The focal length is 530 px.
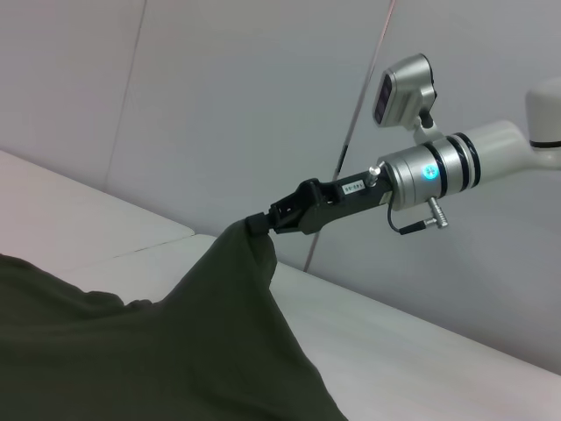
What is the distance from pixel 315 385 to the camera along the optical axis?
455 millimetres

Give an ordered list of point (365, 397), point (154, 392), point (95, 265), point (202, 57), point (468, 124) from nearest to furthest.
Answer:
point (154, 392), point (365, 397), point (95, 265), point (468, 124), point (202, 57)

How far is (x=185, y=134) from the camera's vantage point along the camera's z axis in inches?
33.77

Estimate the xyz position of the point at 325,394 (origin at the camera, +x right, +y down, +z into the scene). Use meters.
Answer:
(0.043, 0.152, 0.454)

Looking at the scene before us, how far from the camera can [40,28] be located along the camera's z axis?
0.91 metres

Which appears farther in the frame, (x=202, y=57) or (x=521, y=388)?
(x=202, y=57)

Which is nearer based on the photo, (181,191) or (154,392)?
(154,392)

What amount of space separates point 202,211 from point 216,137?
0.12 m

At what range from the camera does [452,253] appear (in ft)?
2.44

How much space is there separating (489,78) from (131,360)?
1.831 ft

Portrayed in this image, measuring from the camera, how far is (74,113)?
0.92 meters

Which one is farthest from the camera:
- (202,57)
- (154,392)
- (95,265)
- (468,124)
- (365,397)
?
(202,57)

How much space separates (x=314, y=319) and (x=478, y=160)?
10.58 inches

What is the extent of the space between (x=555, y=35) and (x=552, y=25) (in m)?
0.01

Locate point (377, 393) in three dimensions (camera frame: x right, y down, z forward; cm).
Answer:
(9.6, 16.8, 50.4)

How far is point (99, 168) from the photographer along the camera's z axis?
36.32 inches

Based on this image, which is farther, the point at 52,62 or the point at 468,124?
the point at 52,62

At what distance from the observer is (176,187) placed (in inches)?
34.49

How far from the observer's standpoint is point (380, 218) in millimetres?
770

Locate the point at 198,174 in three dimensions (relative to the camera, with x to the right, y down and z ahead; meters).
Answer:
(-0.122, -0.064, 0.859)

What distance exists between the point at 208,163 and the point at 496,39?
44.5 cm

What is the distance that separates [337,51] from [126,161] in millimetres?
395

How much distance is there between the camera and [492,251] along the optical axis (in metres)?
0.73
